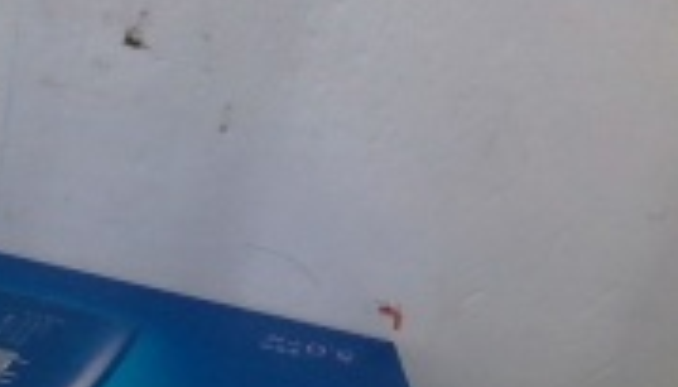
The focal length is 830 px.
the depth at point (448, 138)? Report lengths in centimetres. Just the number.
30

the depth at point (240, 373)? Report lengths in centimetres. Just the number.
24

the depth at point (35, 5)? Report lengths in centimetres. Just the number.
28

the depth at point (554, 369)? Report lengths in centimetres. Just the number.
32

the depth at point (596, 119)? Report lengths in centimetres. Just the number.
31

the depth at point (73, 237)? Report lengths in centimetres. Just the number.
30

I want to know how far point (35, 5) is from point (448, 138). Report lengths in centimetres. Just the number.
15

Is distance camera to point (168, 354) smaller than 10 centimeters?
no

